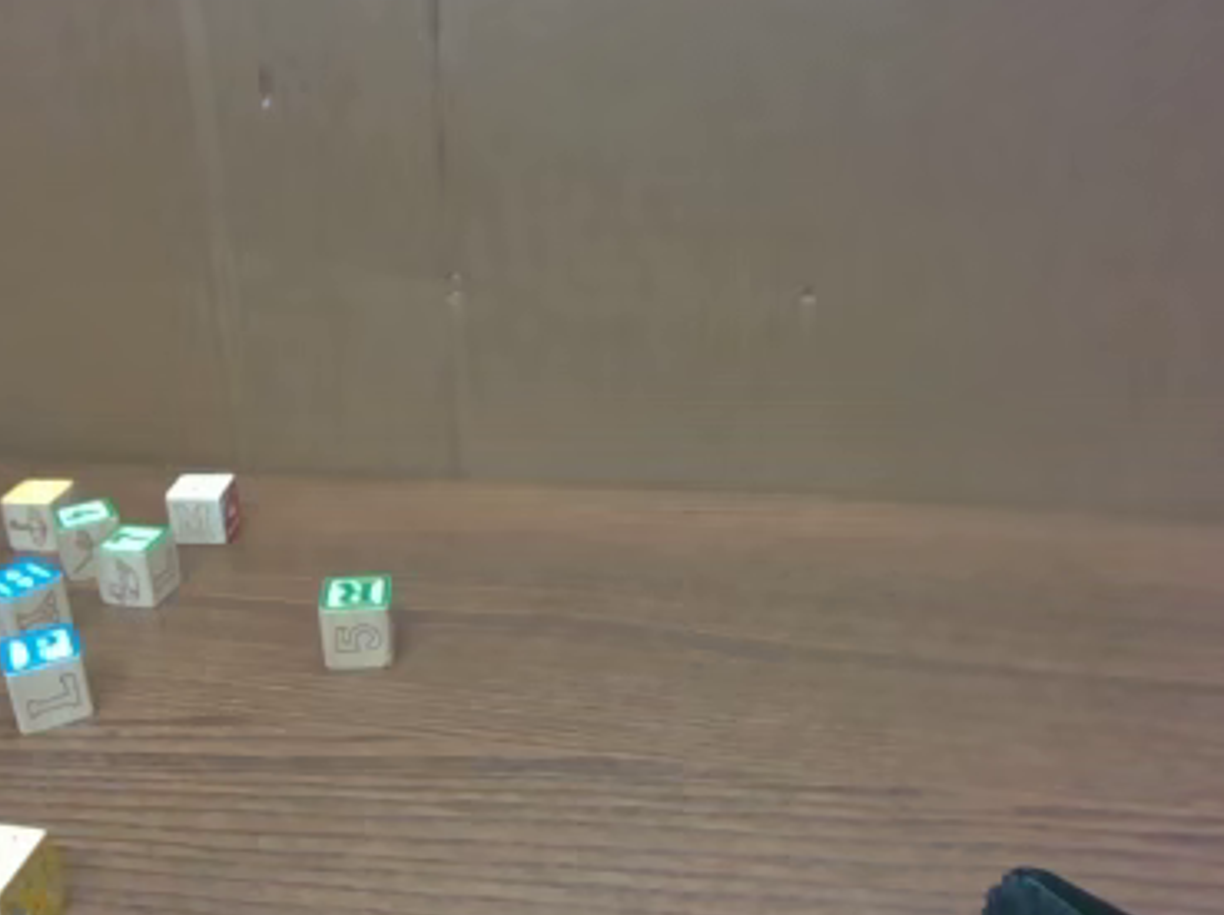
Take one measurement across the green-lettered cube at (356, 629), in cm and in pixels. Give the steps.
Actual size ≈ 3.9 cm
Opposite edges: (353, 579), (359, 669)
Size in pixels = √((359 - 353)² + (669 - 579)²) = 90 px
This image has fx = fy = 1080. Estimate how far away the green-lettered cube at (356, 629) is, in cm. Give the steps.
Distance = focal length × actual size / size in pixels = 1080 × 3.9 / 90 = 46.8 cm
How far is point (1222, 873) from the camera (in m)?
0.337
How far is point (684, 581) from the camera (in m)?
0.527
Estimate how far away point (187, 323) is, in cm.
65.6
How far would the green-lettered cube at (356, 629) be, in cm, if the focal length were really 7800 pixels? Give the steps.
Distance = focal length × actual size / size in pixels = 7800 × 3.9 / 90 = 338.0 cm
